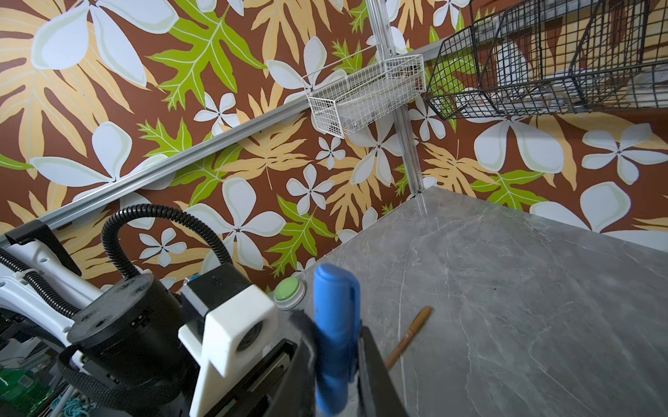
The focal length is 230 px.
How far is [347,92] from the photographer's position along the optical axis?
654 mm

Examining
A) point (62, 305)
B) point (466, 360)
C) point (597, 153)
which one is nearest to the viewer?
point (62, 305)

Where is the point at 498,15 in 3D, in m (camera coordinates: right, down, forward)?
(0.288, -0.315, 0.410)

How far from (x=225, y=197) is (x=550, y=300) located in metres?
0.706

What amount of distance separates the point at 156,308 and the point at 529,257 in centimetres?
59.7

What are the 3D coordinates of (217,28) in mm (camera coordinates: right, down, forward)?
(-260, -374, 524)

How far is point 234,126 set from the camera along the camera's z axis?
0.586 meters

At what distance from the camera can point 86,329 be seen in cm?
16.1

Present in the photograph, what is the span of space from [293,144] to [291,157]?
0.115 feet

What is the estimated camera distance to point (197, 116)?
21.61 inches

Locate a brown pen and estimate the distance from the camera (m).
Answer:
[407,336], 0.424 m

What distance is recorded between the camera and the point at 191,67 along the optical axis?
52.2 cm

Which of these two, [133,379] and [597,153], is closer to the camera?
[133,379]

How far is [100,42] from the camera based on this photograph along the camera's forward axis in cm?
45.2

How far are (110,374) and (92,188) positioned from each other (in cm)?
51.4

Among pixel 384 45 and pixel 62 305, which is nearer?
pixel 62 305

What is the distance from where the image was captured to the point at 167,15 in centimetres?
48.3

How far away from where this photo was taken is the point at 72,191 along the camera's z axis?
0.490 meters
